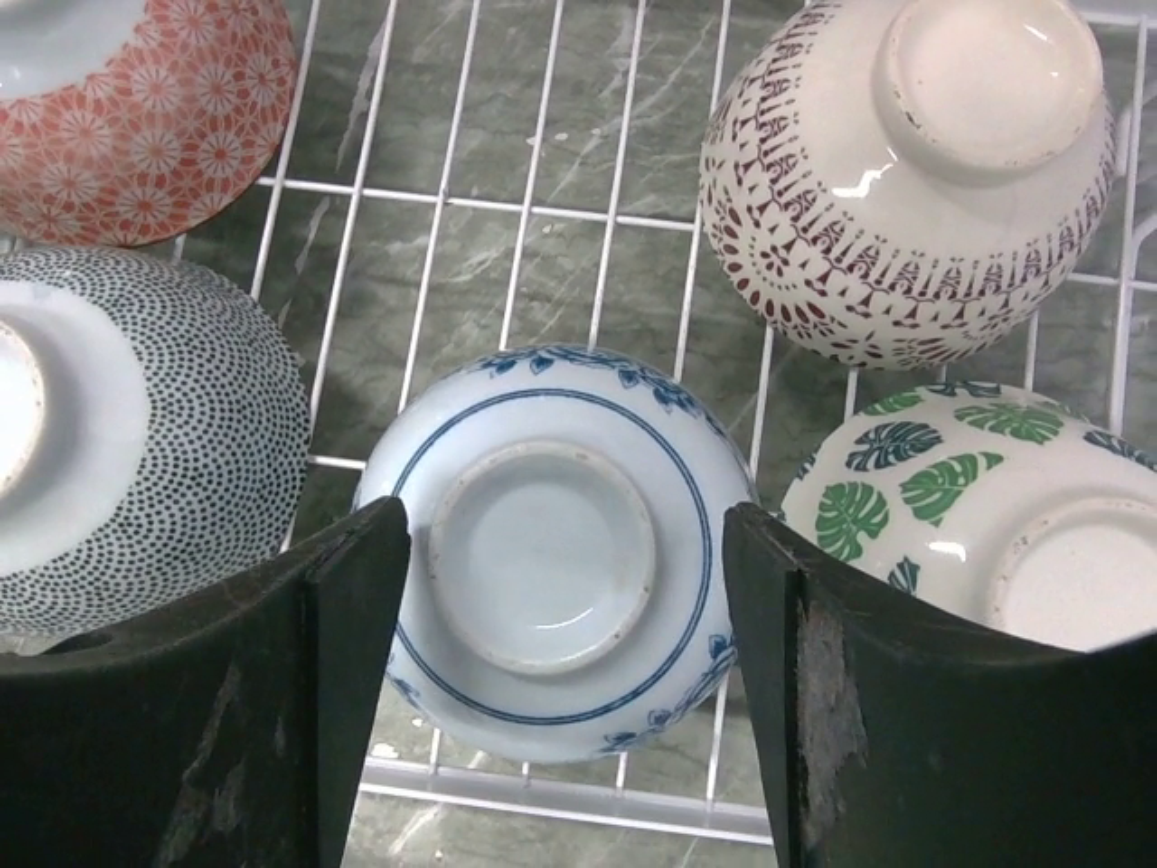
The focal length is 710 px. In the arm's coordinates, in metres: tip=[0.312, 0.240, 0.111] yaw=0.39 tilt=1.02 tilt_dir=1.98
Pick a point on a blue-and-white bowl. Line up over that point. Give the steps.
Blue-and-white bowl: at (564, 480)
Going straight down, the gripper lands at: (577, 509)
Gap right in the picture ≈ -0.002 m
Gap up in the picture ≈ 0.005 m
Picture right, in the arm's axes = (cos(yaw), sin(yaw)) = (cos(0.39), sin(0.39)) = (0.925, 0.380)
Picture up, in the arm's axes = (-sin(yaw), cos(yaw)) = (-0.380, 0.925)
Move = gap right × picture right + gap up × picture up = -0.002 × (0.925, 0.380) + 0.005 × (-0.380, 0.925) = (-0.004, 0.004) m
New position = tip + move = (0.312, 0.240) + (-0.004, 0.004) = (0.308, 0.244) m
Distance to move = √((-0.004)² + 0.004²) = 0.006 m
Lined up to begin with (within 0.02 m)? 0.006 < 0.02, so yes
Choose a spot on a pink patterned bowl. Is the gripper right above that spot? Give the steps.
Pink patterned bowl: at (147, 107)
Going straight down, the gripper lands at: (577, 509)
Gap right in the picture ≈ -0.115 m
Gap up in the picture ≈ 0.105 m
Picture right, in the arm's axes = (cos(yaw), sin(yaw)) = (cos(0.39), sin(0.39)) = (0.925, 0.380)
Picture up, in the arm's axes = (-sin(yaw), cos(yaw)) = (-0.380, 0.925)
Move = gap right × picture right + gap up × picture up = -0.115 × (0.925, 0.380) + 0.105 × (-0.380, 0.925) = (-0.146, 0.053) m
New position = tip + move = (0.312, 0.240) + (-0.146, 0.053) = (0.166, 0.293) m
Distance to move = √((-0.146)² + 0.053²) = 0.155 m
Lined up (within 0.02 m)? 0.155 ≥ 0.02, so no
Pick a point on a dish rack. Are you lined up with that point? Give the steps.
Dish rack: at (555, 794)
Going straight down, the gripper lands at: (577, 509)
Gap right in the picture ≈ -0.014 m
Gap up in the picture ≈ -0.094 m
Picture right, in the arm's axes = (cos(yaw), sin(yaw)) = (cos(0.39), sin(0.39)) = (0.925, 0.380)
Picture up, in the arm's axes = (-sin(yaw), cos(yaw)) = (-0.380, 0.925)
Move = gap right × picture right + gap up × picture up = -0.014 × (0.925, 0.380) + (-0.094) × (-0.380, 0.925) = (0.023, -0.092) m
New position = tip + move = (0.312, 0.240) + (0.023, -0.092) = (0.335, 0.148) m
Distance to move = √(0.023² + (-0.092)²) = 0.095 m
Lined up (within 0.02 m)? 0.095 ≥ 0.02, so no
